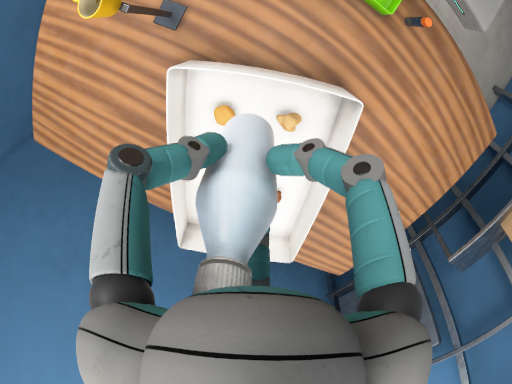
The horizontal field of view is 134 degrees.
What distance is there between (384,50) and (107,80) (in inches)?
30.59

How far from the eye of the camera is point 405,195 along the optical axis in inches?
28.48

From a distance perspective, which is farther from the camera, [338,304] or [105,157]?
[338,304]

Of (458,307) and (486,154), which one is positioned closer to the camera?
(458,307)

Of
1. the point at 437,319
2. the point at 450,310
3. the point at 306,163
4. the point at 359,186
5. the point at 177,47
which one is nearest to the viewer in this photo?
the point at 359,186

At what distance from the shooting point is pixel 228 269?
94 millimetres

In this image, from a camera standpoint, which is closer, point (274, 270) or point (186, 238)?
point (186, 238)

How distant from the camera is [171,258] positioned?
4.775 feet

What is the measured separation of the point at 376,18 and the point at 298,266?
209.4cm

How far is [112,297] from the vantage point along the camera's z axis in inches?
1.93

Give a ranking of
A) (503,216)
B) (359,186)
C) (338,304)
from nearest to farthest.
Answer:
(359,186), (503,216), (338,304)

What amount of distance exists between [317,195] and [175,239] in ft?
4.25

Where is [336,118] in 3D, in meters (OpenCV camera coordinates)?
(0.219, -0.200, 0.547)

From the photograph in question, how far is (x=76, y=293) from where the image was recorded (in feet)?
2.93

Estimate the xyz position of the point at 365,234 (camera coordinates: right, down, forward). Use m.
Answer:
(0.039, 0.015, 0.071)

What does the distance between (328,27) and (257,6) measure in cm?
17.6

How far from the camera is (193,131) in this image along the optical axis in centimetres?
59.5

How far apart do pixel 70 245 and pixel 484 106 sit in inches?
88.54

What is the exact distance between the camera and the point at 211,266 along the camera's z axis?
9.6 centimetres

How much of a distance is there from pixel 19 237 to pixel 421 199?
2257 millimetres

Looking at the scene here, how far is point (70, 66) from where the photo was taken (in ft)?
1.43

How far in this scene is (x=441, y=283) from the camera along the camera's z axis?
102.1 cm

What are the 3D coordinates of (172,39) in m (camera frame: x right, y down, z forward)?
(-0.210, -0.383, 0.430)
